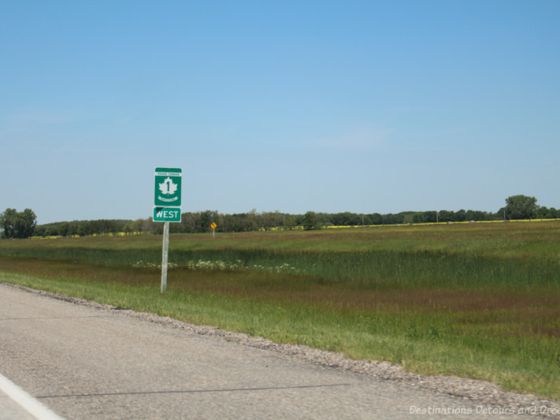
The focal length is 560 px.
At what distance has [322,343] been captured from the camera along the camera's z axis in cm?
965

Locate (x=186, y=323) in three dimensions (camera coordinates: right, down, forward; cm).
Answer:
(-206, 250, 1232)

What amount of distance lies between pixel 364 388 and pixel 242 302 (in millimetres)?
12668

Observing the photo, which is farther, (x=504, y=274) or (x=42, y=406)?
(x=504, y=274)

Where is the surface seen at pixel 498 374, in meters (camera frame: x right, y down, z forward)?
(2.83, 2.13, 7.26)

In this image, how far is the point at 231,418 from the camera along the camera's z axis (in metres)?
5.38

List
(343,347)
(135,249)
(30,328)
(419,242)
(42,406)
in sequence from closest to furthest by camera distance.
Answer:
(42,406), (343,347), (30,328), (419,242), (135,249)

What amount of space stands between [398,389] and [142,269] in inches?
1293

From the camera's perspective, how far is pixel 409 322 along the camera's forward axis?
14.8 m

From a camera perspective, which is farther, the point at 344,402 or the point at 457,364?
the point at 457,364

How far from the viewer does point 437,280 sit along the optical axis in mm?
26454

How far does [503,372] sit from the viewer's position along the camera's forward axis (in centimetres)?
749

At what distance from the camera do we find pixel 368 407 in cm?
570

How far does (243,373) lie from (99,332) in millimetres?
4500

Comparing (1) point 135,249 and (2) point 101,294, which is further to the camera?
(1) point 135,249

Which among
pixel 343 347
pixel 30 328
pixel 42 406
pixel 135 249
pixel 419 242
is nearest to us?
pixel 42 406

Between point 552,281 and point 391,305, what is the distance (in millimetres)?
10160

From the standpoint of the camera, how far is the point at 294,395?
20.3ft

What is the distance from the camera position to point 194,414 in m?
5.49

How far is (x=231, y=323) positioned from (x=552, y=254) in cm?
3090

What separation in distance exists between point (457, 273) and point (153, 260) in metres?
25.4

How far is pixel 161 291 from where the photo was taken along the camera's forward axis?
2033 cm

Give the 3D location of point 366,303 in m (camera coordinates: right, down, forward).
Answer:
(2.95, 3.19, 19.10)
